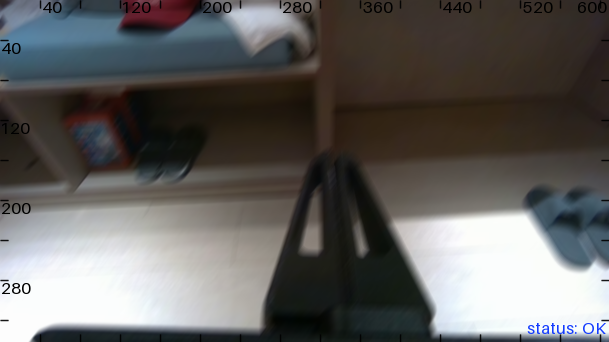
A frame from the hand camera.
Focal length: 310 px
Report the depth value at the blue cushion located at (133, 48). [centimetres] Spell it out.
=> seventy-two centimetres
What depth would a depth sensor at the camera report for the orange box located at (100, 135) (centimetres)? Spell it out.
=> ninety-seven centimetres
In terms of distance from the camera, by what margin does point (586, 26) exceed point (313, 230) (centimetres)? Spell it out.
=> thirty-five centimetres
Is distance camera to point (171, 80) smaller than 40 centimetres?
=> no
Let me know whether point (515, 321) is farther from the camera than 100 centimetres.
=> no
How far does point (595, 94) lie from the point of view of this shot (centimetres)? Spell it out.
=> one hundred twenty-nine centimetres
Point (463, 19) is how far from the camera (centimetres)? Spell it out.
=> one hundred eighteen centimetres
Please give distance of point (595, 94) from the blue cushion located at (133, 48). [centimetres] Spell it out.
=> one hundred seventy-two centimetres
